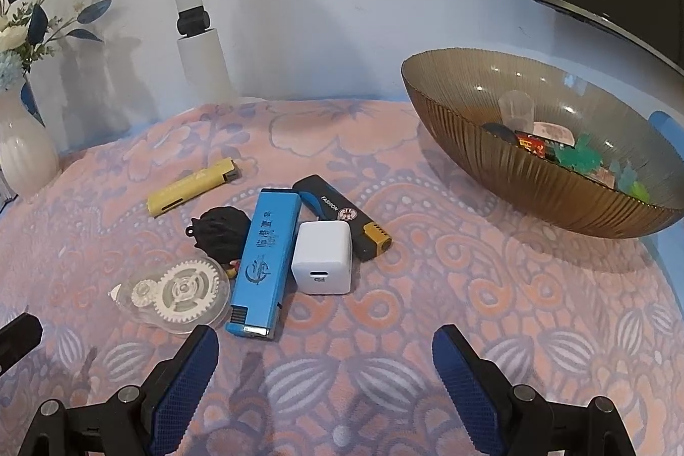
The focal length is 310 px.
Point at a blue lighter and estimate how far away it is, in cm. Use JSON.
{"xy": [263, 260], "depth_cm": 15.4}
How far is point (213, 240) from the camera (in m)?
0.17
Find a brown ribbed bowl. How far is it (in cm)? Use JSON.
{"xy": [571, 201], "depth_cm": 11.6}
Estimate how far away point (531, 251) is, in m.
0.16
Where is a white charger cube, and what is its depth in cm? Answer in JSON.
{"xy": [322, 257], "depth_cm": 14.4}
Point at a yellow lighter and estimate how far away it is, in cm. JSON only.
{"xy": [191, 186], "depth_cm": 22.7}
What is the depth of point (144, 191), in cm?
24.5
